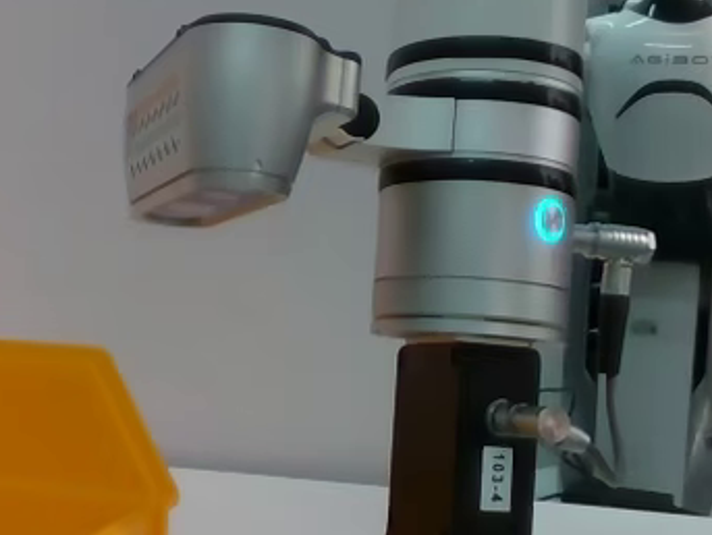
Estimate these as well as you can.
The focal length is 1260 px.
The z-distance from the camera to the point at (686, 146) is 225.6 centimetres.
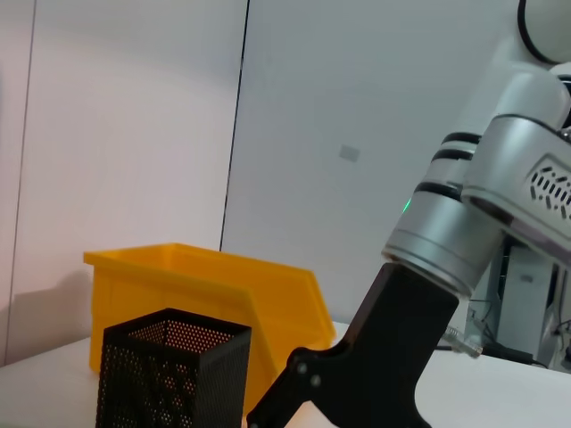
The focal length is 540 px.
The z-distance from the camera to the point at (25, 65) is 52.4 centimetres.
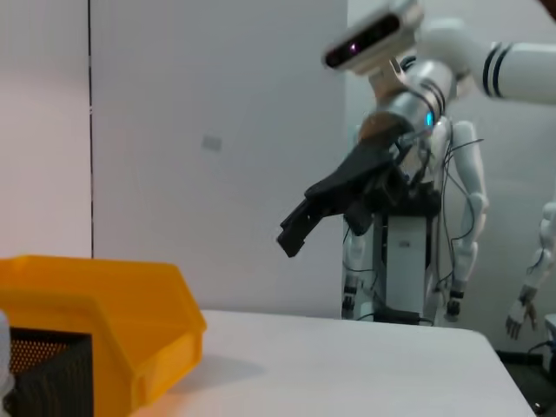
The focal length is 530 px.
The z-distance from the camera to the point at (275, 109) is 79.0 centimetres.
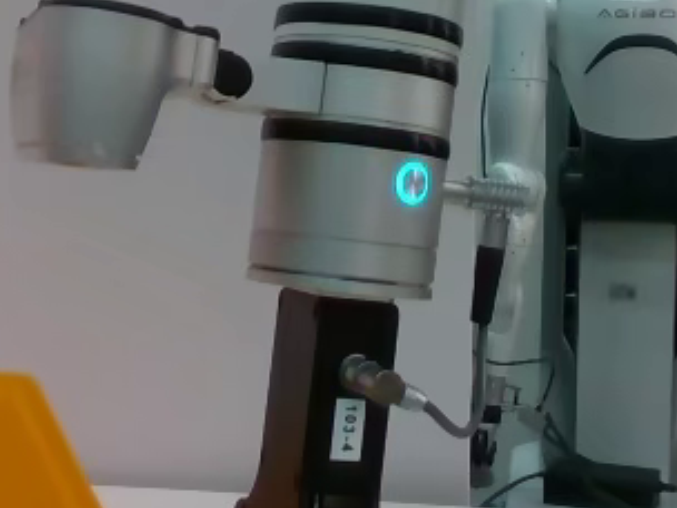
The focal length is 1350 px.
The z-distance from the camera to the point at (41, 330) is 80.6 centimetres.
